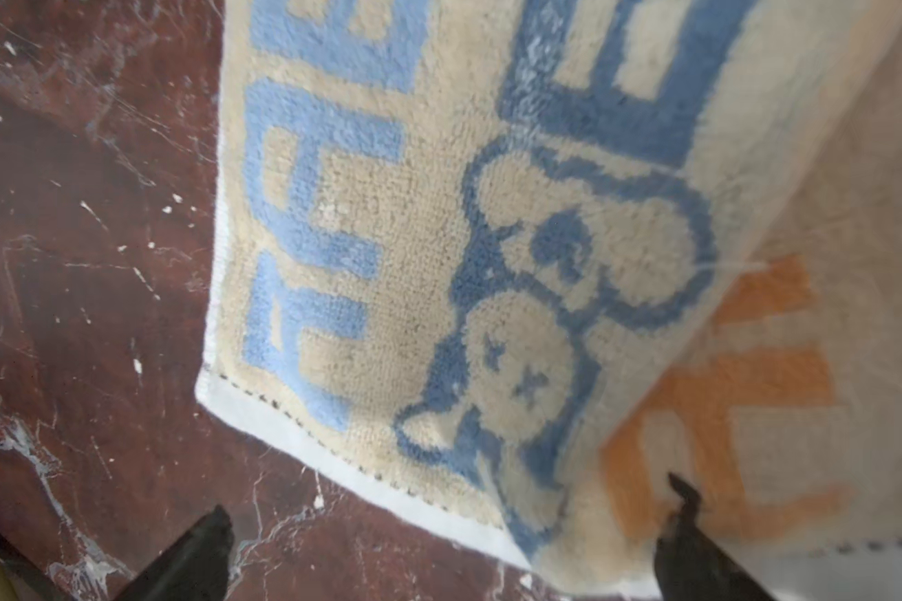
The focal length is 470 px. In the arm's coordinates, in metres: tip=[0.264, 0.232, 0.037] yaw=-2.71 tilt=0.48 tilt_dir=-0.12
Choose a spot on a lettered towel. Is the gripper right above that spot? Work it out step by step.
Lettered towel: pixel (552, 59)
Spot straight below the gripper: (468, 469)
Gap right in the image ≈ 0.016 m
Gap up in the image ≈ 0.087 m
Image right, in the arm's axes = (cos(yaw), sin(yaw)) = (cos(-2.71), sin(-2.71)) = (-0.908, -0.418)
Image up, in the arm's axes = (-sin(yaw), cos(yaw)) = (0.418, -0.908)
Move = gap right × image right + gap up × image up = 0.016 × (-0.908, -0.418) + 0.087 × (0.418, -0.908) = (0.022, -0.086) m
Target = tip + move = (0.264, 0.232) + (0.022, -0.086) = (0.286, 0.146) m
Distance to move = √(0.022² + (-0.086)²) = 0.089 m
Lined up (within 0.02 m)? 0.089 ≥ 0.02, so no
